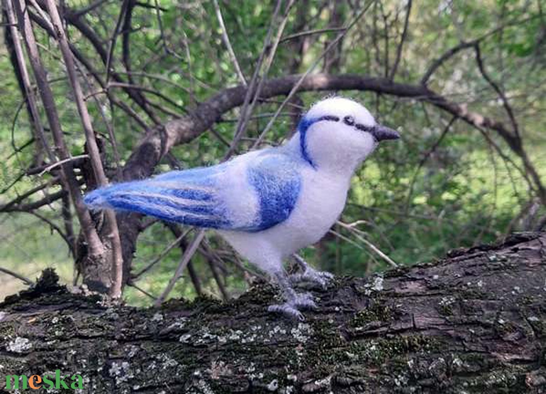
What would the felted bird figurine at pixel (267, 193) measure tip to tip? Approx. 0.130 meters
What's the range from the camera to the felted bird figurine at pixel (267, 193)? Approx. 0.375 meters
